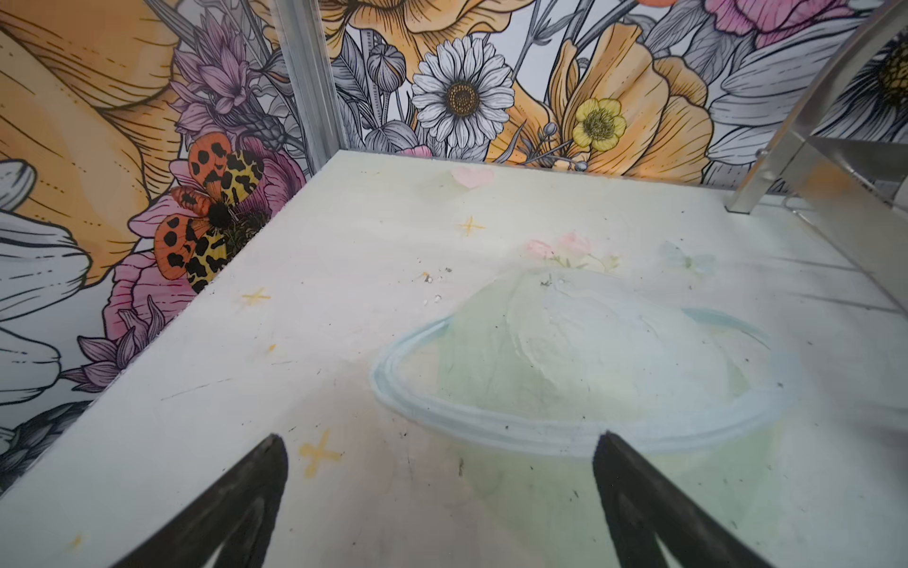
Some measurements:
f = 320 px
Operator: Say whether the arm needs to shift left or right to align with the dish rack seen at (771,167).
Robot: right
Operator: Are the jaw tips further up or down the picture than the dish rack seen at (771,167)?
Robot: down
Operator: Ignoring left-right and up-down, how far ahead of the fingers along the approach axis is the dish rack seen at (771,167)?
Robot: 0.232 meters
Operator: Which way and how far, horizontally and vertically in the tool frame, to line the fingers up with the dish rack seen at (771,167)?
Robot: right by 0.301 meters, up by 0.039 meters
